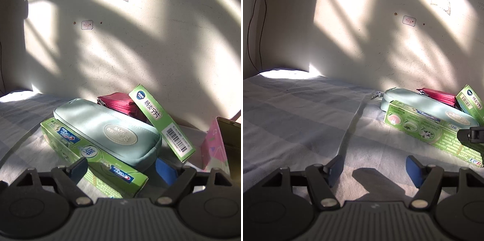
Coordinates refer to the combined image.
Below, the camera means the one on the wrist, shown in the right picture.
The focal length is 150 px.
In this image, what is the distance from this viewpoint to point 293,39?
429 millimetres

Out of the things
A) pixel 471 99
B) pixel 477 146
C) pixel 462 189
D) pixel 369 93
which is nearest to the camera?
pixel 462 189

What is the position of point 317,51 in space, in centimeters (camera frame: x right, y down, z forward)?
(-14.7, -21.5, 43.2)

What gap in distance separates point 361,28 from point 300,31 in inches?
8.23

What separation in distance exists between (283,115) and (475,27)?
0.493 meters

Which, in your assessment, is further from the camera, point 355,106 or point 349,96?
point 349,96

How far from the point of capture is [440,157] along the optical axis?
0.214 meters

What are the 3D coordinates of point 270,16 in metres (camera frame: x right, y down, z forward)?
(-0.354, -0.386, 0.397)

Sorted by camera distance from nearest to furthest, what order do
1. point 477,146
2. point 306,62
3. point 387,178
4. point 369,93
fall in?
point 387,178 → point 477,146 → point 369,93 → point 306,62

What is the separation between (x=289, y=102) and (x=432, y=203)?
0.970 ft

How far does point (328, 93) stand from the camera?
346mm

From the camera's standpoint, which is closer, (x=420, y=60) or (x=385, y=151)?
(x=385, y=151)

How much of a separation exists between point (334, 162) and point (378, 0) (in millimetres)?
406

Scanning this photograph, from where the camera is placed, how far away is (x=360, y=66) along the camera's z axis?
42.2 cm

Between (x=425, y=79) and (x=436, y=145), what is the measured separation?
0.727 feet

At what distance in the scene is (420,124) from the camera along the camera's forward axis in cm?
24.0

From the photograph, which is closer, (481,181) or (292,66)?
(481,181)

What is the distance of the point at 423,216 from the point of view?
0.166 feet

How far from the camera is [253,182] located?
12.5 centimetres

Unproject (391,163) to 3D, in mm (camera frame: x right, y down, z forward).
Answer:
(35, 55, 192)

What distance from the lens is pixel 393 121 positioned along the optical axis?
0.873 feet

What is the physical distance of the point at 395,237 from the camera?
0.041 metres

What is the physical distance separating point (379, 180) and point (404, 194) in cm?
3.3
